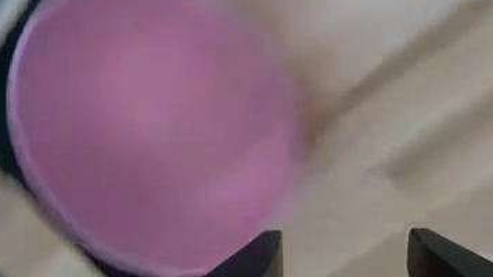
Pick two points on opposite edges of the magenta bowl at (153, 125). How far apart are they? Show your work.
True span ≈ 15.3 cm
Edge pixels: (51, 213), (248, 24)
Span in the image = √((248 − 51)² + (213 − 24)²) = 273 px
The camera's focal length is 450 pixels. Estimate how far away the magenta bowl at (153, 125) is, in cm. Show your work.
Distance from the camera = focal length × true span / span in the image = 450 × 15.3 / 273 = 25.2 cm
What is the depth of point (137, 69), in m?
0.258
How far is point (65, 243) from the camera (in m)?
0.344
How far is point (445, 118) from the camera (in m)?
0.244
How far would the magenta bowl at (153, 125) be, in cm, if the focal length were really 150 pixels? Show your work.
Distance from the camera = focal length × true span / span in the image = 150 × 15.3 / 273 = 8.4 cm
